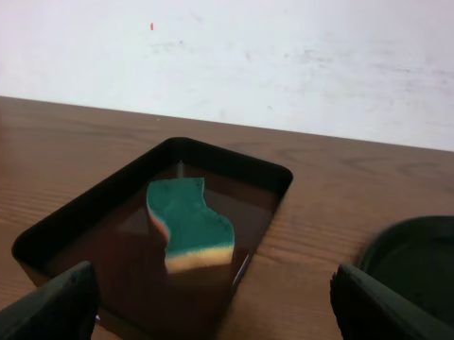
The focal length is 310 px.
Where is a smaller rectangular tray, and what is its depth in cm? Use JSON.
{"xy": [96, 230], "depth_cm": 33.0}
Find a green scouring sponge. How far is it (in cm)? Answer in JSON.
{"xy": [198, 231], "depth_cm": 30.1}
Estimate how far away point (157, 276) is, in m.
0.286
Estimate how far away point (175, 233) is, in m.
0.297
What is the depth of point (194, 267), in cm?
28.7
